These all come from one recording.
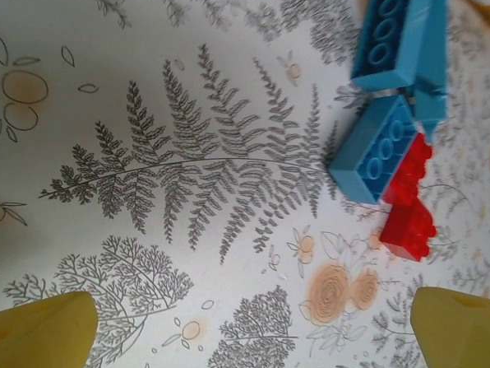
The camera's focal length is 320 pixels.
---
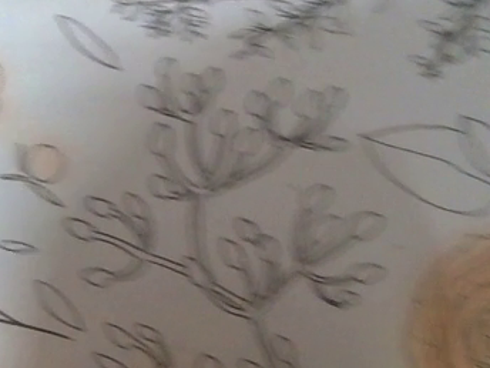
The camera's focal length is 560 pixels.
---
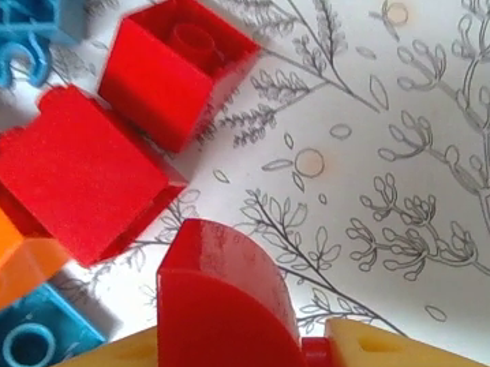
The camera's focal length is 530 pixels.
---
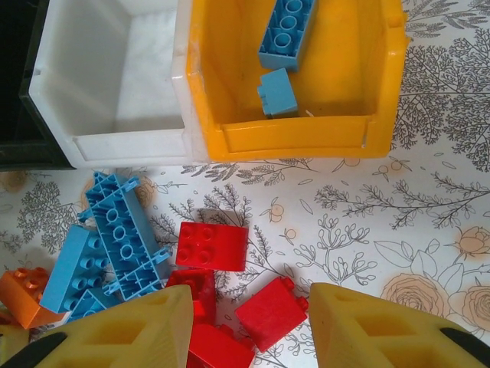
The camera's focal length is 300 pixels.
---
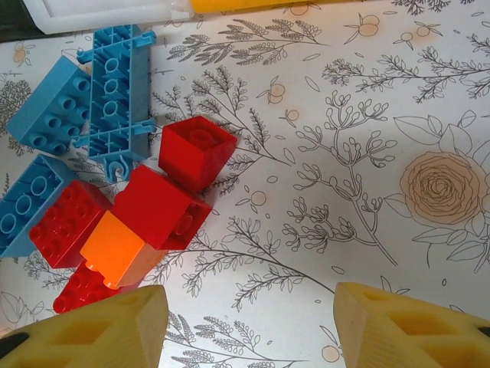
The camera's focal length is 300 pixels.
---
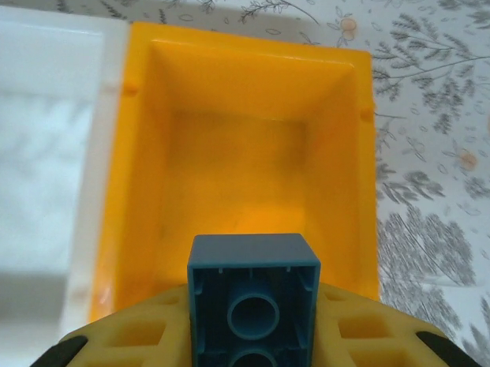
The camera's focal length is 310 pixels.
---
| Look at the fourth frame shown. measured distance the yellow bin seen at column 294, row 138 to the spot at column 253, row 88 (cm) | 7.7 |
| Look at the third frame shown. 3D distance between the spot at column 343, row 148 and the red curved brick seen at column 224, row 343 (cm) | 10.7 |
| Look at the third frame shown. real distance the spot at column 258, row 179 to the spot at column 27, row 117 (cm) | 7.7 |
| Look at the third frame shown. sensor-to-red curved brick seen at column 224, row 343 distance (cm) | 6.9 |
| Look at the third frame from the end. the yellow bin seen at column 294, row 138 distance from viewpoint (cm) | 19.7 |
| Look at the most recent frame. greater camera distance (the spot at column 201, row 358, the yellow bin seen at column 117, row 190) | yellow bin seen at column 117, row 190 |
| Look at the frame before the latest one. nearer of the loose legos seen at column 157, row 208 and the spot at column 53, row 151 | loose legos seen at column 157, row 208 |
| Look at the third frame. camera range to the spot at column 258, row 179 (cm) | 16.7 |
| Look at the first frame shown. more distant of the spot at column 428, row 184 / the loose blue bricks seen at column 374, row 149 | spot at column 428, row 184 |
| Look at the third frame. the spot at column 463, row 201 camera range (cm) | 16.3 |
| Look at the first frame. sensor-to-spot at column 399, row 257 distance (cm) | 25.5 |
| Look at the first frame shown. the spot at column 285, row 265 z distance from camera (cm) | 18.4 |
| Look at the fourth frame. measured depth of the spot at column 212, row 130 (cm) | 19.8 |
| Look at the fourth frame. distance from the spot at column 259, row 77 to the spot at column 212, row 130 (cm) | 8.1 |
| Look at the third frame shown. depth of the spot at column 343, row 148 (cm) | 16.6 |
